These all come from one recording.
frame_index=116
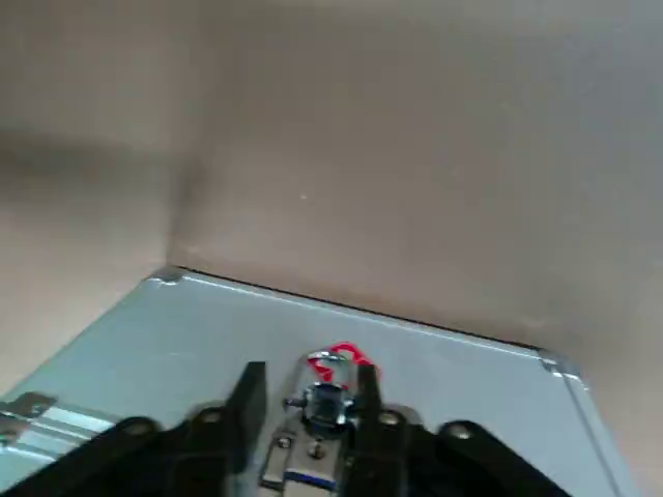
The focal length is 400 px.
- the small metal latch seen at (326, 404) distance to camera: 5.9 inches
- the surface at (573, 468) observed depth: 6.7 inches
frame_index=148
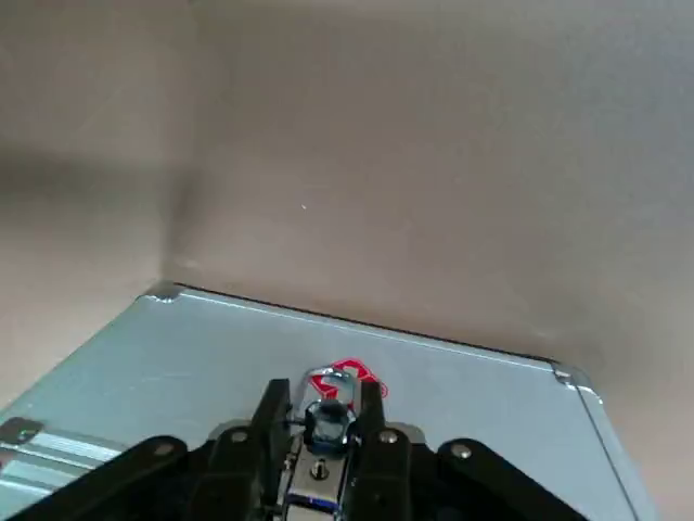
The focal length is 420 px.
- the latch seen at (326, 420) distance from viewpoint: 5.2 inches
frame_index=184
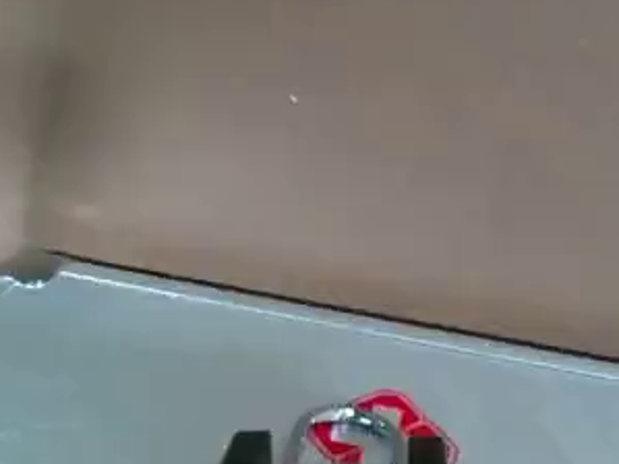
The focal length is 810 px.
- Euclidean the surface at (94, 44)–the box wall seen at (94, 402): 3.8 inches
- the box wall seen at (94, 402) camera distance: 7.9 inches
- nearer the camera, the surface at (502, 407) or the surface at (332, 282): the surface at (502, 407)
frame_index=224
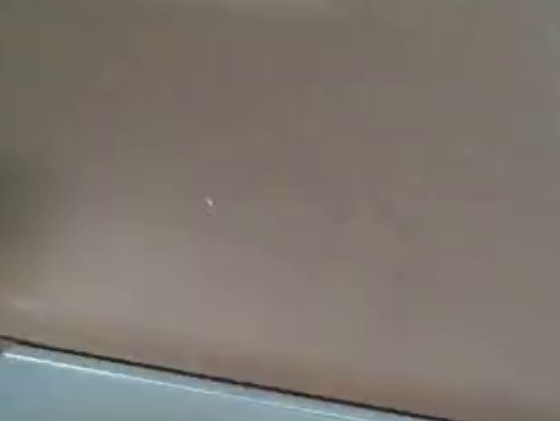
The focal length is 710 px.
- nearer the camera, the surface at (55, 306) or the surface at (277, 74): the surface at (277, 74)
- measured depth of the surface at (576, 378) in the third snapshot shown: 8.8 inches
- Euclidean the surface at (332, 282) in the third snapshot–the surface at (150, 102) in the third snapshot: 2.9 inches
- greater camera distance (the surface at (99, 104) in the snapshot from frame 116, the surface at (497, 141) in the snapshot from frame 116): the surface at (99, 104) in the snapshot from frame 116
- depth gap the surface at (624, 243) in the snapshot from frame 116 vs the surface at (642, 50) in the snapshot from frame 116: 1.4 inches
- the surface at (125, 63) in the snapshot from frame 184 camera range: 8.9 inches
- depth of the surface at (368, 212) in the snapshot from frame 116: 8.5 inches
